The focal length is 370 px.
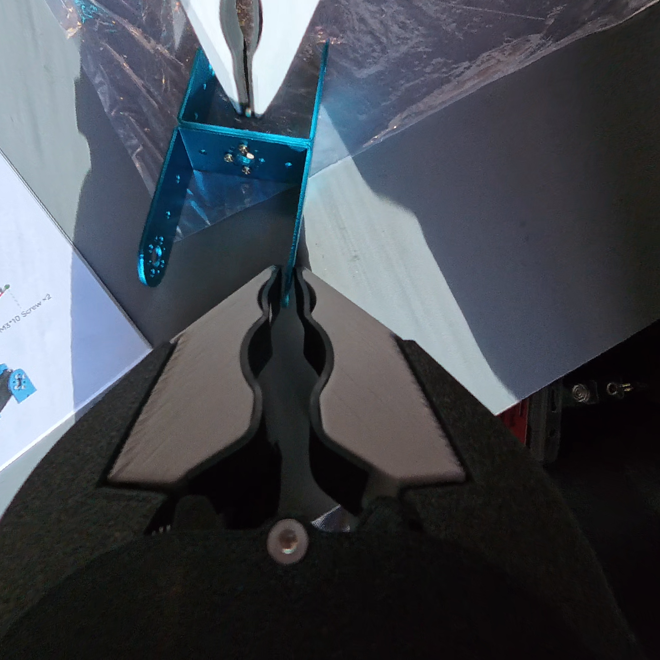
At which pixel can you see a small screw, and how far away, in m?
(249, 111), 0.156 m

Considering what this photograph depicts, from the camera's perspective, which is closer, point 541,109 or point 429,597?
point 429,597

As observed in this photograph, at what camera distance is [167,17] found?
177 millimetres

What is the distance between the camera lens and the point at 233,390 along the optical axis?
0.261 feet

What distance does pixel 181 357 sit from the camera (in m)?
0.086

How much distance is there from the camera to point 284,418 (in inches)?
5.58

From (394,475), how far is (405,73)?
200mm

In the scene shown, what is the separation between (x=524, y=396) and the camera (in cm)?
15.6

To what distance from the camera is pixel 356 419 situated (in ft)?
0.251

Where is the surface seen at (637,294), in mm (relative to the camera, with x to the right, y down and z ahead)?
(130, -16, 172)

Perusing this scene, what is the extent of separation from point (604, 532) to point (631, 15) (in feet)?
0.874

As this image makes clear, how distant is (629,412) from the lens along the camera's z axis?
16.5 centimetres

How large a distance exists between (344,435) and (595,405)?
0.140 meters

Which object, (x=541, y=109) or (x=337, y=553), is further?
(x=541, y=109)

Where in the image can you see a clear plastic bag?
(447, 34)

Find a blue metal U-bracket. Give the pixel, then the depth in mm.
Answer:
[235,161], 151 mm

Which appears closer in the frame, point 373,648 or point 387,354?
point 373,648

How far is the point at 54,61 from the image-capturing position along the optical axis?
0.163 m

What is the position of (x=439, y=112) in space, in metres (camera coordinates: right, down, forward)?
(0.053, -0.109, 0.183)

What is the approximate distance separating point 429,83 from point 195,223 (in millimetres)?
140
